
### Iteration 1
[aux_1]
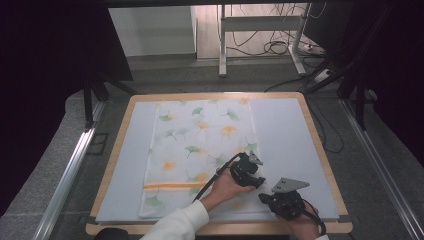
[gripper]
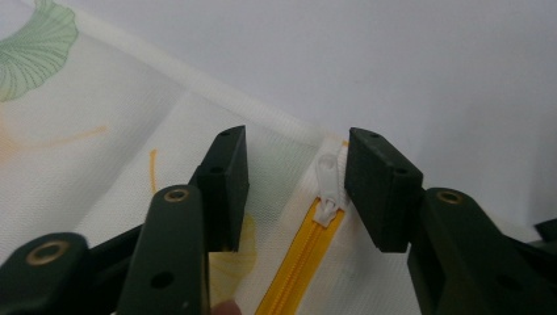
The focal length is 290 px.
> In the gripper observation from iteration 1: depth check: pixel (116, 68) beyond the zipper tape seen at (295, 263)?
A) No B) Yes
B)
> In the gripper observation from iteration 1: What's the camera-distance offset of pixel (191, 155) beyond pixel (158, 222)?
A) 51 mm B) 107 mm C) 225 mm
A)

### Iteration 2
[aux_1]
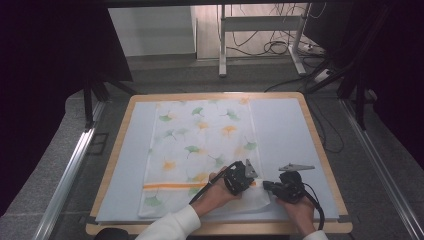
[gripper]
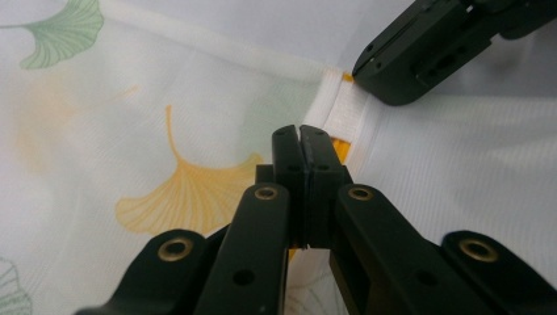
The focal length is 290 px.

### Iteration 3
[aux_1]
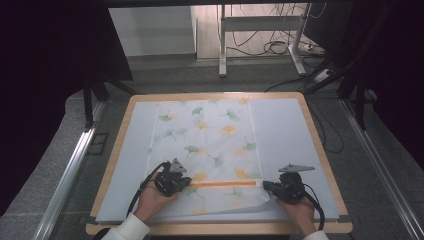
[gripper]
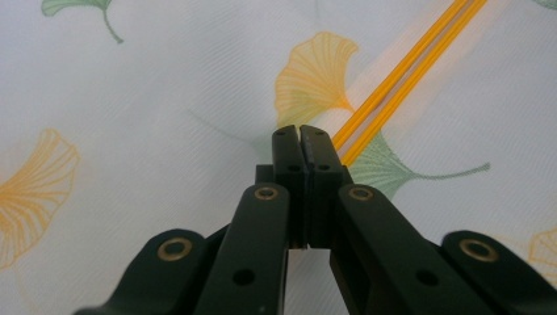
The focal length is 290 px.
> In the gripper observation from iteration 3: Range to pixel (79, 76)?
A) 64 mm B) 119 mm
B)
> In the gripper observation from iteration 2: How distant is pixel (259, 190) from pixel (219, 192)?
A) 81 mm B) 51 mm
B)
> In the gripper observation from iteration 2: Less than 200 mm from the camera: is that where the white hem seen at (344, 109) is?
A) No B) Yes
B)
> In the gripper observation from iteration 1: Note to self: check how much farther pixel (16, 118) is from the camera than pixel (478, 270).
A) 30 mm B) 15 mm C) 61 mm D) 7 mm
C)
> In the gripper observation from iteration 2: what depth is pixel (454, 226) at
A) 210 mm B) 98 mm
B)
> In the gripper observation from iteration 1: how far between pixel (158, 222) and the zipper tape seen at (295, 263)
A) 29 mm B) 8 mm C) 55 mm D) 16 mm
C)
